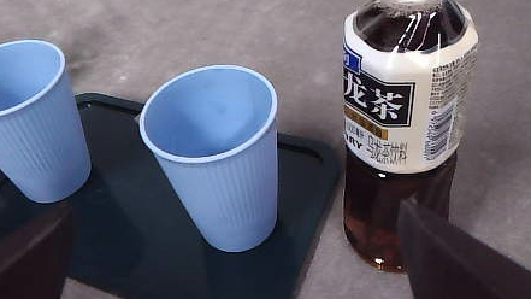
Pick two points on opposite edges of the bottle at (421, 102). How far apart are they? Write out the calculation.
Physical size ~ 5.6 cm
Endpoints: (345, 101), (466, 104)
Apparent size = sqrt((466 - 345)**2 + (104 - 101)**2) = 121 px
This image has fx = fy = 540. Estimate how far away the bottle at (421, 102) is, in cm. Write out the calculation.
Distance from the camera = focal length * physical size / apparent size = 540 * 5.6 / 121 = 25.0 cm
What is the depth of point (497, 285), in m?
0.08
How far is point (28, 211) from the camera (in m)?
0.42
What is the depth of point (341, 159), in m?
0.41
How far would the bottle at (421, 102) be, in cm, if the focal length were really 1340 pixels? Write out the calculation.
Distance from the camera = focal length * physical size / apparent size = 1340 * 5.6 / 121 = 62.0 cm
